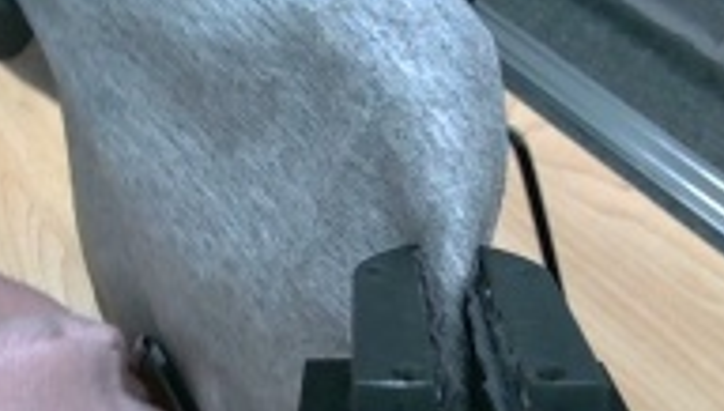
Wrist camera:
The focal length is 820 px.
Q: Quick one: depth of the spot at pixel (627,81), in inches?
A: I'd say 52.3 in.
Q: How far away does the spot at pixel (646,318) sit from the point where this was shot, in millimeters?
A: I'd estimate 361 mm.
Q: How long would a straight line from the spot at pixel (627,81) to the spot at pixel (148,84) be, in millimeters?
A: Roughly 1288 mm in a straight line.
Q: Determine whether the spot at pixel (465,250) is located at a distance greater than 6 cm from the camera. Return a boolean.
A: true
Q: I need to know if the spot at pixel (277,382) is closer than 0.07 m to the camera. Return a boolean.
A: false
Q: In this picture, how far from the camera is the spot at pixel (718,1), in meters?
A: Estimated at 1.360 m.
